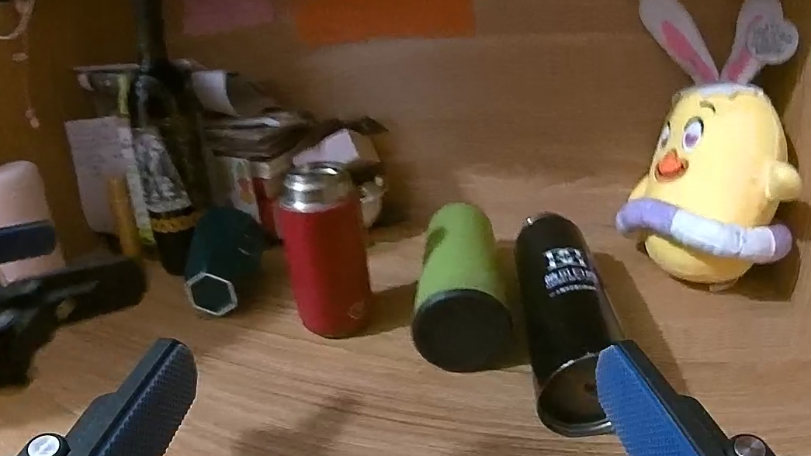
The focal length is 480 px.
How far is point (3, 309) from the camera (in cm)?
10.3
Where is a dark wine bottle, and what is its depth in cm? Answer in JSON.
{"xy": [168, 150], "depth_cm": 42.7}
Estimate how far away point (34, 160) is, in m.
0.449
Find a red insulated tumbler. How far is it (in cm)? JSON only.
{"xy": [318, 205], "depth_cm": 32.9}
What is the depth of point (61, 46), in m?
0.466
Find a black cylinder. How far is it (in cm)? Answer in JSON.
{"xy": [568, 318], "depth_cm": 26.0}
